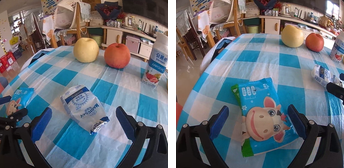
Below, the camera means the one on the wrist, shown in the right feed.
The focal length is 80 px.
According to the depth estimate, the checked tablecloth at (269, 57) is 202 mm from the camera.
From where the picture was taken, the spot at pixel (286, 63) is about 186 mm away.
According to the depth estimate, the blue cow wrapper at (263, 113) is 94 mm from the camera.
